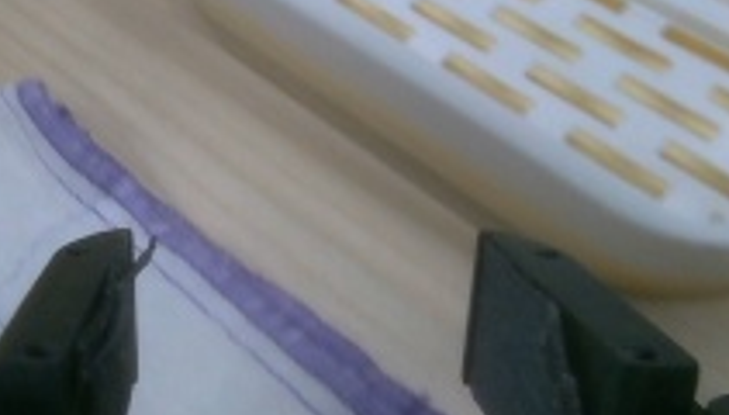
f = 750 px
<question>depth from camera for pixel (665, 395)</question>
<answer>roughly 7.4 cm</answer>
<question>How far is pixel (509, 181) from where the picture was taken?</question>
<answer>roughly 15.9 cm</answer>
<question>what depth is pixel (723, 143) at</question>
<answer>roughly 16.6 cm</answer>
<question>Depth ordering question: pixel (233, 378) in front of pixel (253, 63) relative to the camera?</question>
<answer>yep</answer>
